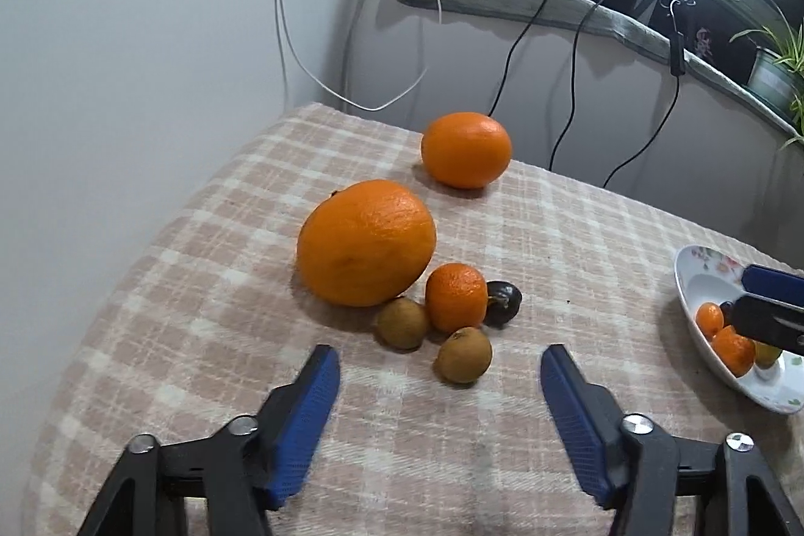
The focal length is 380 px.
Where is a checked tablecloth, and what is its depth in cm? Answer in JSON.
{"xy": [509, 244], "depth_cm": 27.1}
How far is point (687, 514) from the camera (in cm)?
13.4
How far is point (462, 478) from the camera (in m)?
0.141
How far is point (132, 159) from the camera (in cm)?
14.9
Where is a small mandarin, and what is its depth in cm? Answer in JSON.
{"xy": [457, 296], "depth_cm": 18.4}
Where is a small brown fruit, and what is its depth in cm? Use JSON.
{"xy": [465, 353], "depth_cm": 16.9}
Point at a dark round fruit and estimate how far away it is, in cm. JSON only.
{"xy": [502, 301], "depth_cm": 20.8}
